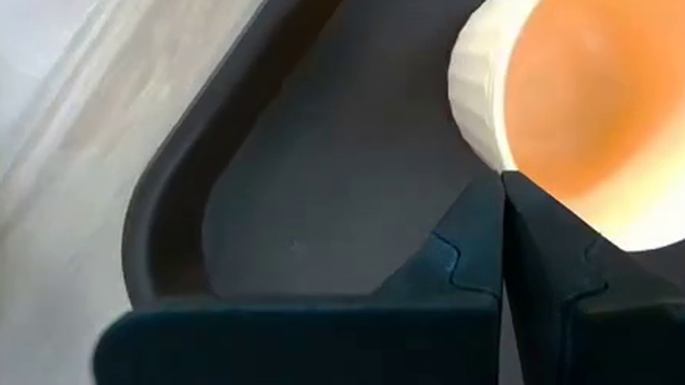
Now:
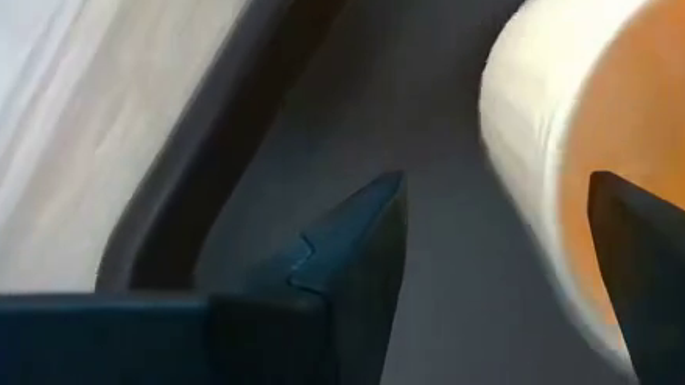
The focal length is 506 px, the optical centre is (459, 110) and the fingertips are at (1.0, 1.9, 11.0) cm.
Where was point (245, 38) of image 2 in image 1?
[267, 17]
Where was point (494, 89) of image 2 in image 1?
[456, 70]
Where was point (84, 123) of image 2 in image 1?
[121, 86]
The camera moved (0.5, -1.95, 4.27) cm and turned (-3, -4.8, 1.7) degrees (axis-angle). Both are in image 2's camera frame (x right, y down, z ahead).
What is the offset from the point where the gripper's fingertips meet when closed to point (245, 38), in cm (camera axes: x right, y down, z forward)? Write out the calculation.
Same point in image 1: (267, 17)
Lens distortion: small
With the camera's turn undone = (267, 17) rotated by (3, 4.8, -1.7) degrees = (309, -3)
Parallax in x = 309 − 245 = 64 px
Pixels from centre = 309 − 459 = -150 px
Depth = (focal length × move right − pixels from centre × move ahead) ÷ parallax = (506 × 0.5 − (-150) × 4.27) ÷ 64 = (253 − (-640.5)) ÷ 64 = 893.5 ÷ 64 = 14.0 cm
Right of the camera = (x − centre x) × depth ÷ focal length = (245 − 459) × 14.0 ÷ 506 = -5.9 cm
Down from the camera = (y − centre y) × depth ÷ focal length = (38 − 110) × 14.0 ÷ 506 = -2.0 cm
Offset = (right, down, depth) − fingertips = (-5.9, -2.0, 14.0) − (1.0, 1.9, 11.0) = (-6.9, -3.9, 3.0) cm
Would closing now pinch that exact spot? no
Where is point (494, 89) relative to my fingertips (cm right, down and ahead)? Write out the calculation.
Same point in image 1: (456, 70)
Lens distortion: small
With the camera's turn undone = (456, 70) rotated by (3, 4.8, -1.7) degrees = (497, 43)
Parallax in y = 43 − 89 = -46 px
Pixels from centre = 43 − 110 = -67 px
Depth = (focal length × move down − pixels from centre × move ahead) ÷ parallax = (506 × (-1.95) − (-67) × 4.27) ÷ (-46) = (-986.7 − (-286.09)) ÷ (-46) = -700.61 ÷ (-46) = 15.2 cm
Right of the camera = (x − centre x) × depth ÷ focal length = (494 − 459) × 15.2 ÷ 506 = 1.1 cm
Down from the camera = (y − centre y) × depth ÷ focal length = (89 − 110) × 15.2 ÷ 506 = -0.6 cm
Offset = (right, down, depth) − fingertips = (1.1, -0.6, 15.2) − (1.0, 1.9, 11.0) = (0.1, -2.5, 4.2) cm
Would closing now pinch that exact spot? no
